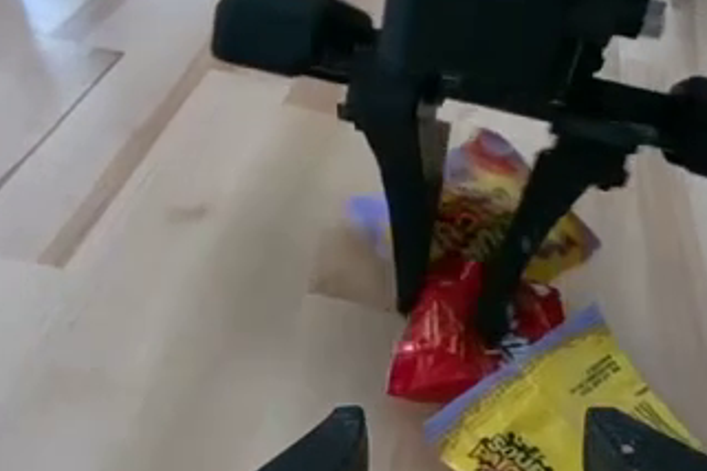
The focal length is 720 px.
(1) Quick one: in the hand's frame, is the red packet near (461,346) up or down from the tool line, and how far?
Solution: In the end effector's frame, the vertical correction needed to align with the red packet near (461,346) is 0.036 m down.
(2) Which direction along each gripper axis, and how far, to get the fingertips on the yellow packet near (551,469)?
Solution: Shift 0.030 m to the right, 0.060 m down and 0.086 m forward.
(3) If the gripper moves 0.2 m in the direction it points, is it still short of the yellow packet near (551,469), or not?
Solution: no
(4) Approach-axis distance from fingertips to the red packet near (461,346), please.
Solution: About 0.122 m, forward only.
